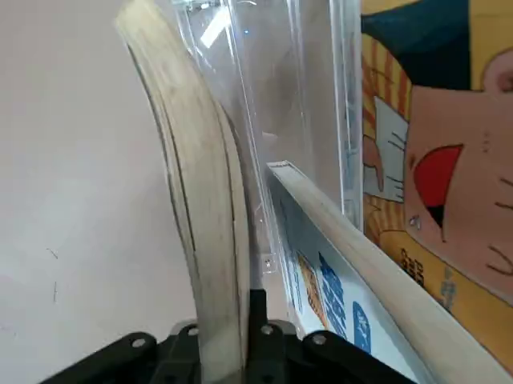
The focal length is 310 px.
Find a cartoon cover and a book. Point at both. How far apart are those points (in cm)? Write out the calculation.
Cartoon cover: at (432, 160), depth ≈ 10.7 cm
Book: at (195, 223), depth ≈ 9.1 cm
Difference across the image ≈ 8.1 cm
Depth difference = 10.7 − 9.1 = 1.6 cm
Distance = √(difference across the image² + depth difference²) = √(8.1² + 1.6²) = 8.3 cm
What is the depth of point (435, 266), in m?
0.12
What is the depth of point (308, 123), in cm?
33.7
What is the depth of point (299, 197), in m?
0.21
